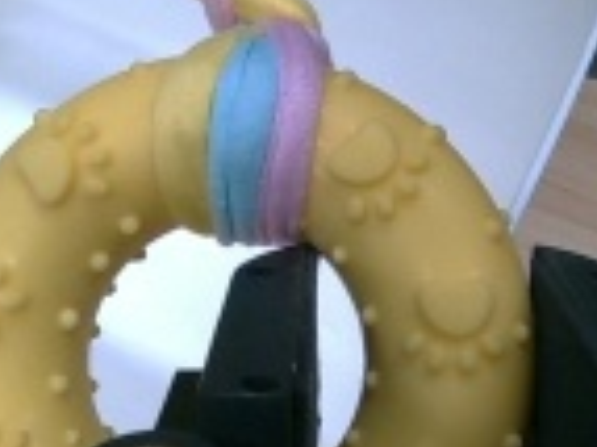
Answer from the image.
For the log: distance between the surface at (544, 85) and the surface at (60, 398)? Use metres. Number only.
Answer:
0.21
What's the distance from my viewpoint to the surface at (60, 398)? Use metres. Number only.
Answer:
0.10
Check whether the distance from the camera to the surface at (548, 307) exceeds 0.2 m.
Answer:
no
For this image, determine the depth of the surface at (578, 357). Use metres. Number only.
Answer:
0.08
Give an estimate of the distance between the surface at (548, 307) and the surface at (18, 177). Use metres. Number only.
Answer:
0.06
